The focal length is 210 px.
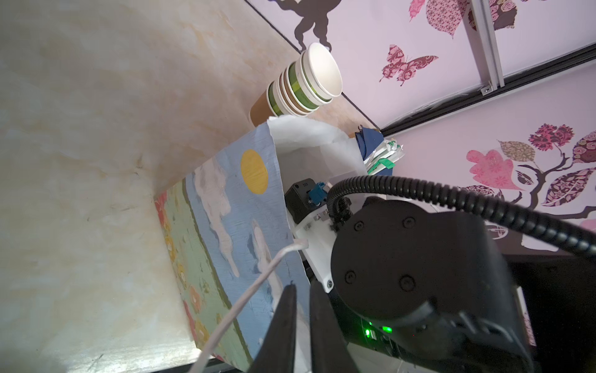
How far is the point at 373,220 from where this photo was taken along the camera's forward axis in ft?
0.393

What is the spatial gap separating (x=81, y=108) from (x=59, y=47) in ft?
0.253

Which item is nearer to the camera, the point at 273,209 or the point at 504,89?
the point at 273,209

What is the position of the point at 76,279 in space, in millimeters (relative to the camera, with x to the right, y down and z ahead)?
(-260, 111, 241)

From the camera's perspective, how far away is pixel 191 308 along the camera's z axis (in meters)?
0.280

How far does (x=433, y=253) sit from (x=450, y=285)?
0.043 feet

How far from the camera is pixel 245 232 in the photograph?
163 millimetres

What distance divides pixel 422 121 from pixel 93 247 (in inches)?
42.32

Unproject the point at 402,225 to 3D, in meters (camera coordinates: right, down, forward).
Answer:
(0.052, 0.023, 0.107)

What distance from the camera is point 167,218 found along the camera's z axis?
28.1cm

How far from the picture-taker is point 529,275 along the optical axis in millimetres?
124

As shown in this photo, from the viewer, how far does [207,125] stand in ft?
1.277

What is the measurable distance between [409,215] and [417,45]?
76.4 cm

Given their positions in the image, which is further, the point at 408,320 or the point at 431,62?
the point at 431,62

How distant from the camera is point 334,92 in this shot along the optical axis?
13.61 inches

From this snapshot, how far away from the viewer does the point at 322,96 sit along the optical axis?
1.125ft
